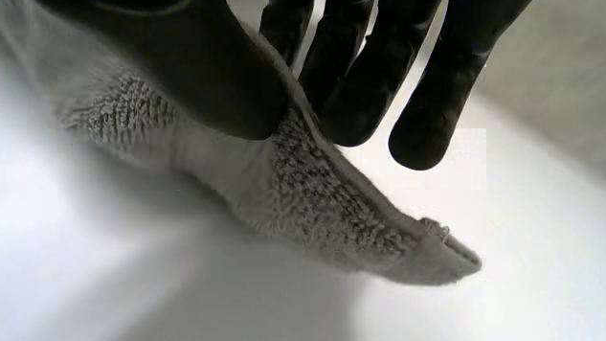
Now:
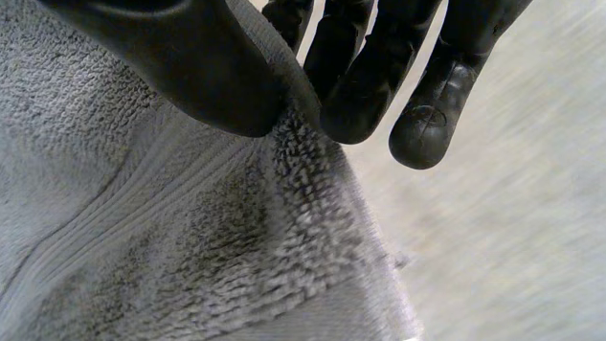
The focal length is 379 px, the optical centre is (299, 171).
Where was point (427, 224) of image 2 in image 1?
[598, 46]
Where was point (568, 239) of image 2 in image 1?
out of view
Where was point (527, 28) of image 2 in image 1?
out of view
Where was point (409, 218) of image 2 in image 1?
[568, 50]
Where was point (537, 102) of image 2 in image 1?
out of view
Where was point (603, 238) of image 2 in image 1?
out of view
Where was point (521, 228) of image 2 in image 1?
out of view
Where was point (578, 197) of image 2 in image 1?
out of view
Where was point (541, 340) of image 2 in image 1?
out of view
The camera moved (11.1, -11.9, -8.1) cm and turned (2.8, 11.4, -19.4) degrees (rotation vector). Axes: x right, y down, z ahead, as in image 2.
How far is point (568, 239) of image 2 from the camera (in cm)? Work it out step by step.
Same point in image 1: out of view, so can't triangulate
Estimated depth: about 61.4 cm
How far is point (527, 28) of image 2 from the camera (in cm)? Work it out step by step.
Same point in image 1: out of view, so can't triangulate
Estimated depth: about 60.1 cm
